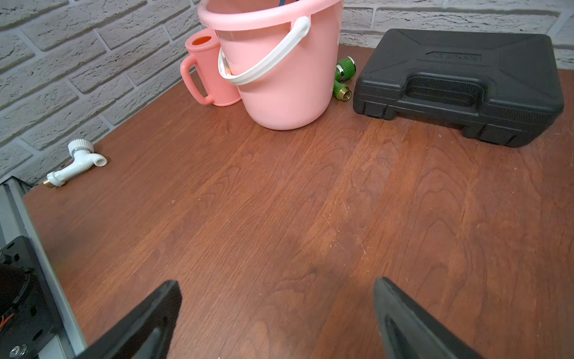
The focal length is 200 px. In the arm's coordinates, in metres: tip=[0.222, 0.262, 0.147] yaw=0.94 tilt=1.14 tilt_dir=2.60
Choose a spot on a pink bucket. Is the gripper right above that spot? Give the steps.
Pink bucket: pixel (286, 93)
Going straight down, the gripper lands at: (304, 322)
Gap right in the image ≈ -0.003 m
Gap up in the image ≈ 0.265 m
Image right, in the arm's axes = (cos(yaw), sin(yaw)) = (cos(0.94), sin(0.94)) = (0.590, 0.808)
Image up, in the arm's axes = (-sin(yaw), cos(yaw)) = (-0.808, 0.590)
Move = gap right × image right + gap up × image up = -0.003 × (0.590, 0.808) + 0.265 × (-0.808, 0.590) = (-0.216, 0.154) m
Target = tip + move = (0.222, 0.262) + (-0.216, 0.154) = (0.006, 0.416) m
Distance to move = √((-0.216)² + 0.154²) = 0.265 m
Lined up (within 0.02 m)? 0.265 ≥ 0.02, so no
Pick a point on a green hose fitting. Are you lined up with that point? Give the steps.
Green hose fitting: pixel (343, 77)
Going straight down, the gripper lands at: (304, 322)
Gap right in the image ≈ 0.109 m
Gap up in the image ≈ 0.394 m
Image right, in the arm's axes = (cos(yaw), sin(yaw)) = (cos(0.94), sin(0.94)) = (0.590, 0.808)
Image up, in the arm's axes = (-sin(yaw), cos(yaw)) = (-0.808, 0.590)
Move = gap right × image right + gap up × image up = 0.109 × (0.590, 0.808) + 0.394 × (-0.808, 0.590) = (-0.254, 0.321) m
Target = tip + move = (0.222, 0.262) + (-0.254, 0.321) = (-0.032, 0.583) m
Distance to move = √((-0.254)² + 0.321²) = 0.409 m
Lined up (within 0.02 m)? 0.409 ≥ 0.02, so no
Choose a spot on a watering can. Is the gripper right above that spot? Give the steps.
Watering can: pixel (211, 71)
Going straight down, the gripper lands at: (304, 322)
Gap right in the image ≈ -0.159 m
Gap up in the image ≈ 0.394 m
Image right, in the arm's axes = (cos(yaw), sin(yaw)) = (cos(0.94), sin(0.94)) = (0.590, 0.808)
Image up, in the arm's axes = (-sin(yaw), cos(yaw)) = (-0.808, 0.590)
Move = gap right × image right + gap up × image up = -0.159 × (0.590, 0.808) + 0.394 × (-0.808, 0.590) = (-0.412, 0.104) m
Target = tip + move = (0.222, 0.262) + (-0.412, 0.104) = (-0.190, 0.366) m
Distance to move = √((-0.412)² + 0.104²) = 0.425 m
Lined up (within 0.02 m)? 0.425 ≥ 0.02, so no
